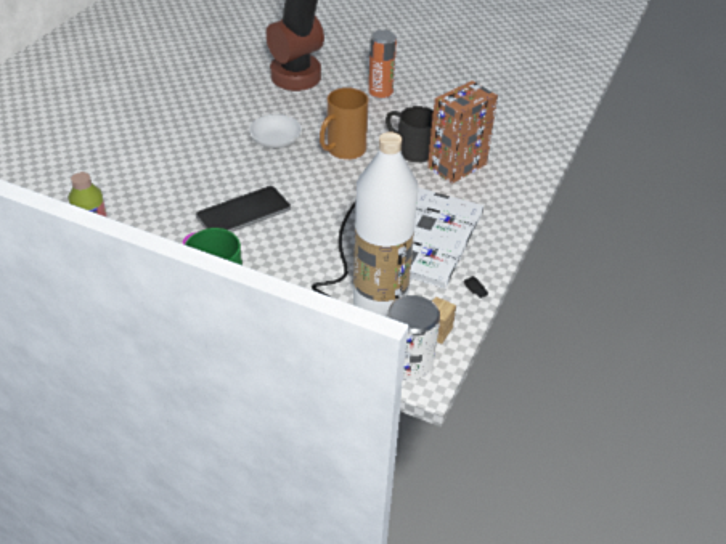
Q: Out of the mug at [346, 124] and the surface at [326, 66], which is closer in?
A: the mug at [346, 124]
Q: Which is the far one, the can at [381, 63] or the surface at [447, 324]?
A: the can at [381, 63]
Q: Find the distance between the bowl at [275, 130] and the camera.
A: about 171 cm
